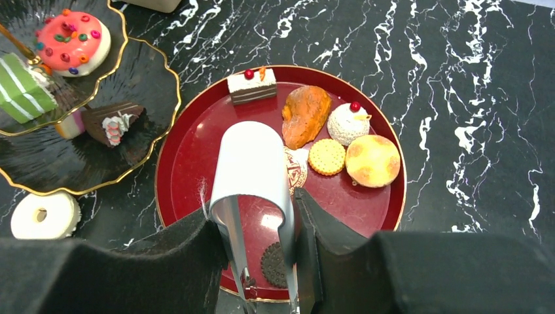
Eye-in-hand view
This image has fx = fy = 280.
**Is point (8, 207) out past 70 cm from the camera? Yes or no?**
no

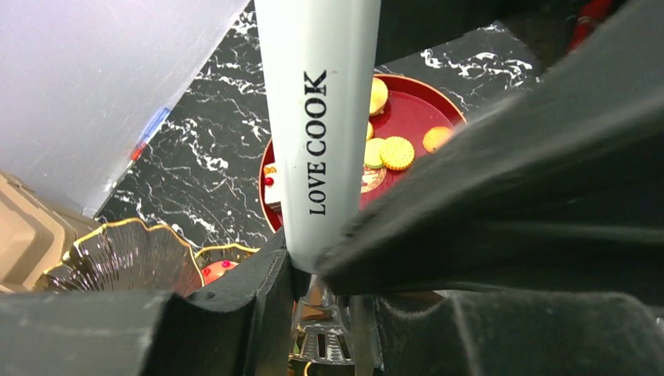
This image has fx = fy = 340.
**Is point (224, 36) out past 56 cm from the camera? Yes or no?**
yes

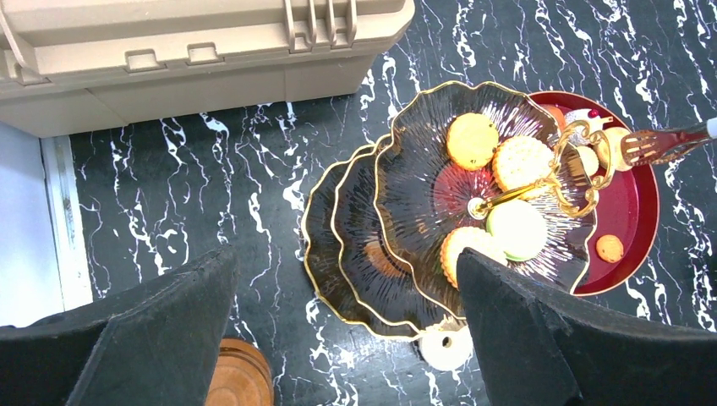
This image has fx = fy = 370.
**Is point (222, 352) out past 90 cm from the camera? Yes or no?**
no

